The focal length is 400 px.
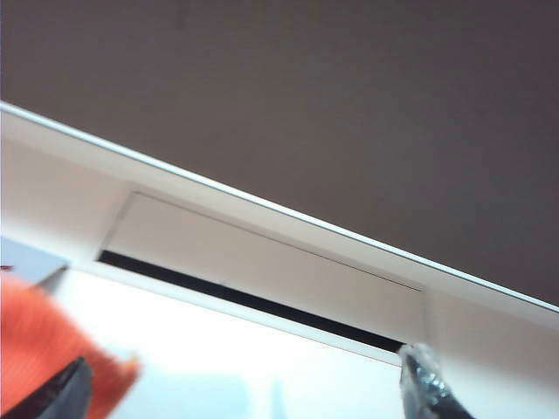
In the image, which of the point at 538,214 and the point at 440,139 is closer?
the point at 440,139

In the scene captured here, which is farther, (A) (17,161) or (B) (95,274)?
(A) (17,161)

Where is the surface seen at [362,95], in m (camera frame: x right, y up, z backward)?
(0.069, 0.100, -0.355)

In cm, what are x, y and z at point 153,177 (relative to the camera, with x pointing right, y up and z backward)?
(-15.1, 3.5, -45.6)

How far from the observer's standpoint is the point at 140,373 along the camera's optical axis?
12.93 inches

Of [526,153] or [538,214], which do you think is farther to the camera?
[538,214]

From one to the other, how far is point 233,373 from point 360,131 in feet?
0.831

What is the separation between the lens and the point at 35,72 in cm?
37.8

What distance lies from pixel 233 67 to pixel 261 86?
2.9cm

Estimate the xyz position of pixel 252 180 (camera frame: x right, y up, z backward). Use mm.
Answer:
(-36, 32, -449)

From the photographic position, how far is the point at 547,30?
0.298m

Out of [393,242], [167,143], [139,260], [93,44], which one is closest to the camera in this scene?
[93,44]

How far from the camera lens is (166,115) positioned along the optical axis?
1.302ft

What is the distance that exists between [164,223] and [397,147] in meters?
0.254

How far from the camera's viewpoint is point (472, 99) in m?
0.345

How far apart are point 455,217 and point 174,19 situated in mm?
354

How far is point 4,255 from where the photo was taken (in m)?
0.319

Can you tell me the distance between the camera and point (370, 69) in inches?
13.25

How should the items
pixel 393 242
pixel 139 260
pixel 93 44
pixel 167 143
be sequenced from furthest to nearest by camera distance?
pixel 393 242 → pixel 167 143 → pixel 139 260 → pixel 93 44

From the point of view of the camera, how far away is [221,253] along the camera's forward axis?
1.405ft

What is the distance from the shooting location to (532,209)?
1.415 feet

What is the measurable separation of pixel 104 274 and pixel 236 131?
185 mm

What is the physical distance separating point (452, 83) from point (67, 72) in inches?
13.69
